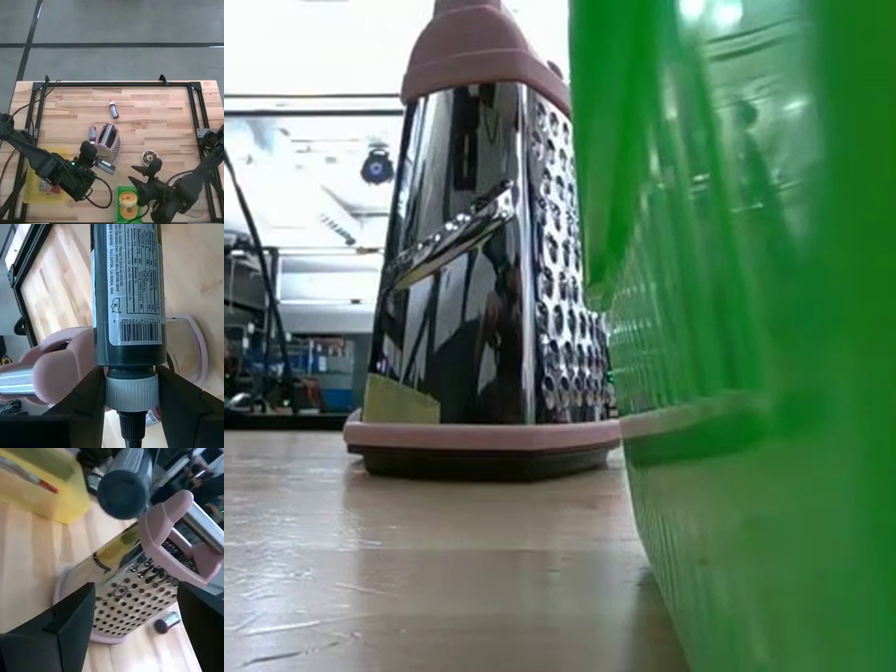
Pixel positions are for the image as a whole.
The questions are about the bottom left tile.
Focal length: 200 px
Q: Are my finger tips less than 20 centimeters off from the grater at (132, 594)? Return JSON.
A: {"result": true}
